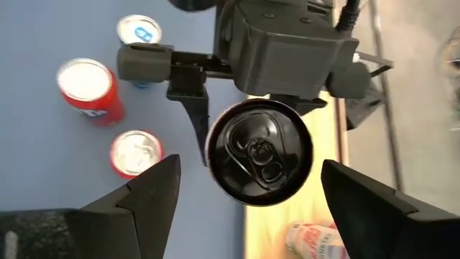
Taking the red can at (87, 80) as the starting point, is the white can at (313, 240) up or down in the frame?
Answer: down
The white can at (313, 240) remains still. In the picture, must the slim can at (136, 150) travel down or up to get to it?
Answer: down
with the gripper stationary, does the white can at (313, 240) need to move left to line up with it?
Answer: yes
